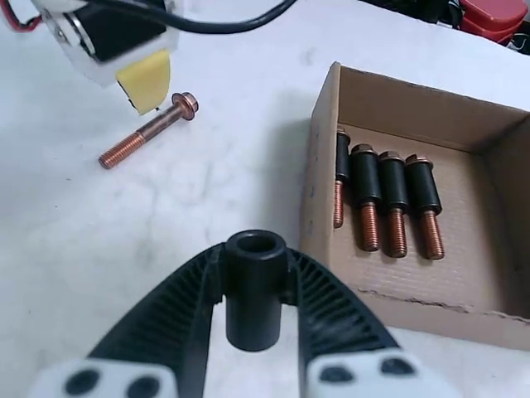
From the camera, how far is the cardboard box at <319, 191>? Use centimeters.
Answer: 20.6 cm
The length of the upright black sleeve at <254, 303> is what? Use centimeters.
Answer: 4.2 cm
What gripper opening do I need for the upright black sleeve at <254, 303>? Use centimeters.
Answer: 2.0 cm
